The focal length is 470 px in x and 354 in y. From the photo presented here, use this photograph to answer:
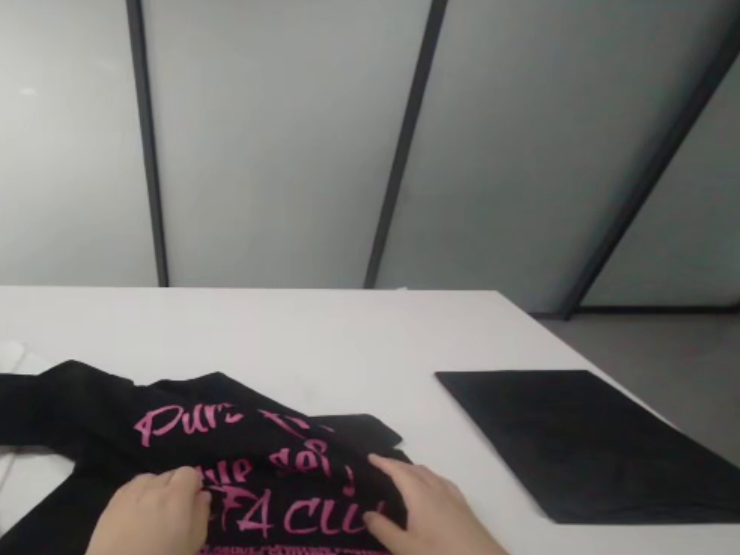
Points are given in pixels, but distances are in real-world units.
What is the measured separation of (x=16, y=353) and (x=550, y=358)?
2.947 ft

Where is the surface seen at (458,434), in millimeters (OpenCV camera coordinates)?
(110, 267, 625)

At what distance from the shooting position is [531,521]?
0.505 meters

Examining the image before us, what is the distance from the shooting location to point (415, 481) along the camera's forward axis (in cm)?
44.9

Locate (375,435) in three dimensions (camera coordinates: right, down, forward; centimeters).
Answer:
(1.0, 26.0, 58.2)

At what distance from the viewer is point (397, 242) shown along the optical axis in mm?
2443

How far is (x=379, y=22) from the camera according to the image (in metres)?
1.846

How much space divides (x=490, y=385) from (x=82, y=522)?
2.024 feet

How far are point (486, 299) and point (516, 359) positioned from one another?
0.281 meters

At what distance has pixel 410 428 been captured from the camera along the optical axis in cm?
62.0

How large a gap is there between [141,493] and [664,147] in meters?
2.649

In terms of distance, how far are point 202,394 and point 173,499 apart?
0.890 feet

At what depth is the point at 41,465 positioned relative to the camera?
42.0 centimetres

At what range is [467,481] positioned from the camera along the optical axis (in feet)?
1.778

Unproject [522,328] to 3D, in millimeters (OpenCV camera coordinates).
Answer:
(270, 136, 1004)

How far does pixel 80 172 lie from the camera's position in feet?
6.020

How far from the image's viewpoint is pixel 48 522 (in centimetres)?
34.6
